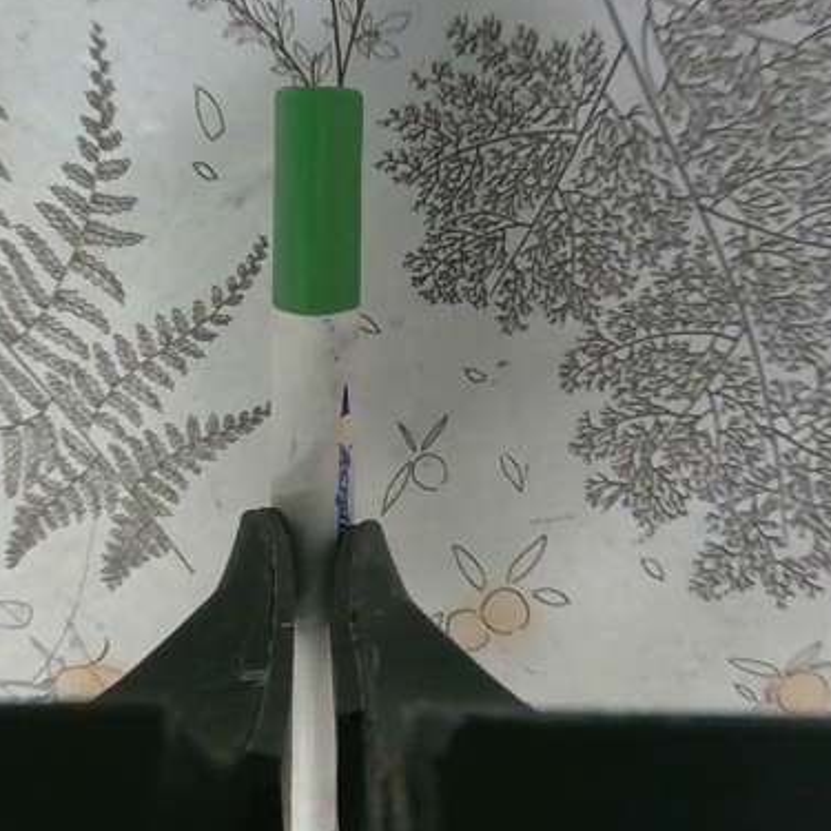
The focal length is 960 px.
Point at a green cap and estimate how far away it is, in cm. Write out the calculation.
Location: (320, 111)
Edge pixels: (316, 313), (319, 90)
Size in pixels = sqrt((319 - 316)^2 + (313 - 90)^2) = 223 px
Actual size: about 2.9 cm
Depth = focal length * actual size / size in pixels = 960 * 2.9 / 223 = 12.5 cm
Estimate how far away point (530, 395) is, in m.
0.170
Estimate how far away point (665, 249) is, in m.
0.162
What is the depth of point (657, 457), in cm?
17.2
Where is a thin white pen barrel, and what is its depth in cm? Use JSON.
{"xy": [313, 342], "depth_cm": 13.3}
